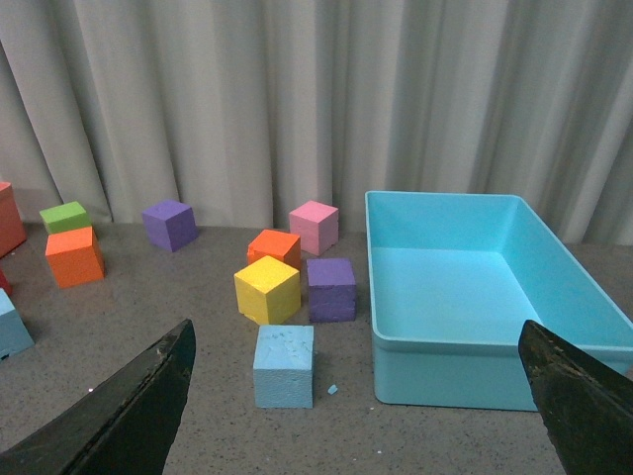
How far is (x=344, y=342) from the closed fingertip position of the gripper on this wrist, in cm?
39.1

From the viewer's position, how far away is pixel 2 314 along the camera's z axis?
44.1 centimetres

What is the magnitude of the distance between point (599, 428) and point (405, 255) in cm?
58.0

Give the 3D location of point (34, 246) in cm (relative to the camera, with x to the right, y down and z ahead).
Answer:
(-49.0, 0.8, 67.6)

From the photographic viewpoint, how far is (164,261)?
2.083 feet

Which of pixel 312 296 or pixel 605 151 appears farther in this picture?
pixel 605 151

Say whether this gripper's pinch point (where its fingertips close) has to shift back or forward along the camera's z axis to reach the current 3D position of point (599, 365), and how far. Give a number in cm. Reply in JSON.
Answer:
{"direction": "back", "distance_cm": 2.0}

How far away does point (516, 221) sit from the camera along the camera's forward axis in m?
0.607

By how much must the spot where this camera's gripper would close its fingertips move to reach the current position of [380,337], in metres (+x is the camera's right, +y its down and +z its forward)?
(0.048, 0.062, 0.246)

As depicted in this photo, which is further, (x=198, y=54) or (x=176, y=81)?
(x=176, y=81)

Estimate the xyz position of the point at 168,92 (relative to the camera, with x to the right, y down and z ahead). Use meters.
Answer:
(-0.244, -0.246, 0.643)

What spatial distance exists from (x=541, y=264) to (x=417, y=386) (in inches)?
10.60

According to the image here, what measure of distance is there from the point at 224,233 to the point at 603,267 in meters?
0.641

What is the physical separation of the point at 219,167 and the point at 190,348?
2.050 feet

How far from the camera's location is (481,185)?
0.699 meters

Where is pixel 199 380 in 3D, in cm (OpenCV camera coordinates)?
(-12.9, 15.2, 43.1)

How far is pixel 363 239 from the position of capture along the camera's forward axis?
0.701m

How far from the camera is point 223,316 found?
0.522 m

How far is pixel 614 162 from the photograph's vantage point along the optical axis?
2.116 feet

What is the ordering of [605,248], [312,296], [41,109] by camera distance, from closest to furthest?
1. [312,296]
2. [41,109]
3. [605,248]

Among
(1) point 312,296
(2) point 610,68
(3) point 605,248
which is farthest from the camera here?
(3) point 605,248

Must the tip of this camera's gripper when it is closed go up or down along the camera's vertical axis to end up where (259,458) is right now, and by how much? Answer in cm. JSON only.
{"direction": "down", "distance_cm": 17.4}

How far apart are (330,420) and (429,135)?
1.647ft

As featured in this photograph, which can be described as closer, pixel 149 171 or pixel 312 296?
pixel 312 296

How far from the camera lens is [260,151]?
669 mm

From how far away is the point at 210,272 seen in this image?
1.998 feet

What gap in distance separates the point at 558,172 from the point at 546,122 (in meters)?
0.106
